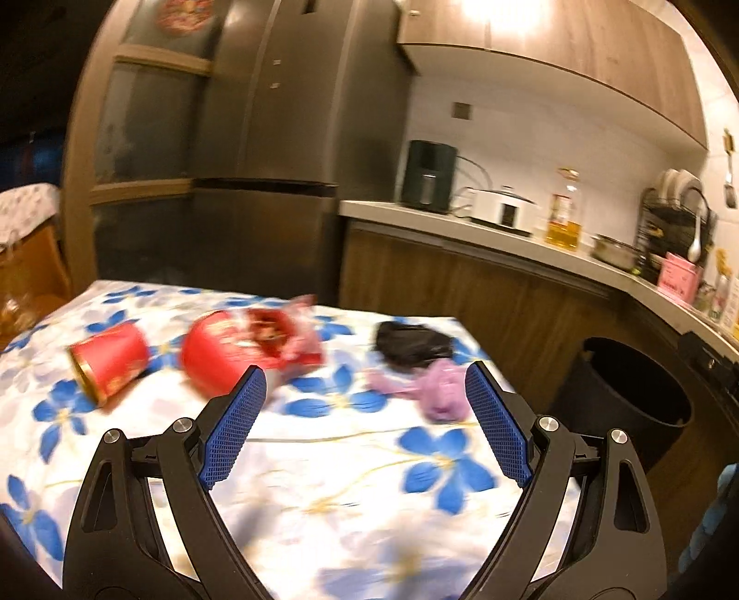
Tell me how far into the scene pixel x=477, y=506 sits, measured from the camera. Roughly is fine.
About 16 cm
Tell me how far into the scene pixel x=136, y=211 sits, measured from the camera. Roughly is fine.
About 83 cm
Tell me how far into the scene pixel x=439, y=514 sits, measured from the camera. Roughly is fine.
About 15 cm
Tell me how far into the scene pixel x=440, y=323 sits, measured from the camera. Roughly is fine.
About 51 cm
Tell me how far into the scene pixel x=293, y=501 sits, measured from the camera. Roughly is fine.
About 15 cm
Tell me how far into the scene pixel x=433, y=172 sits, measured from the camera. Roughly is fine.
About 104 cm
